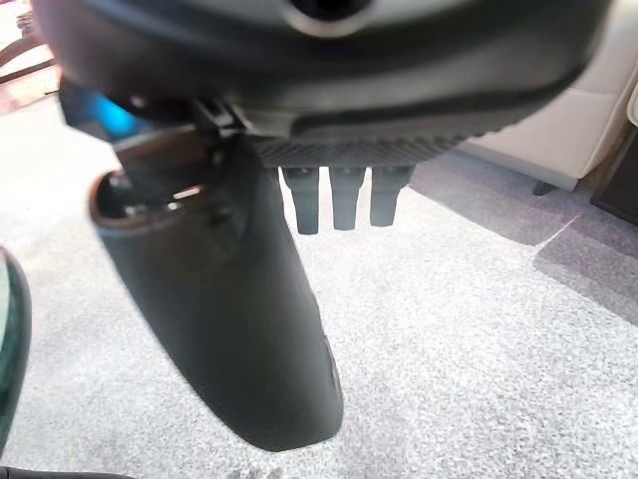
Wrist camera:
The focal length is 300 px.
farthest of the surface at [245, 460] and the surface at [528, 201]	The surface at [528, 201].
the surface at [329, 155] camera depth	70 millimetres.
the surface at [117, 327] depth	596 millimetres.
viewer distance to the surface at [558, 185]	579 millimetres.
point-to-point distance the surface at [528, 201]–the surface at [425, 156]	709 millimetres.
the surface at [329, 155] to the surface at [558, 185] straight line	695 millimetres.
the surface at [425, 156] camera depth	71 millimetres.
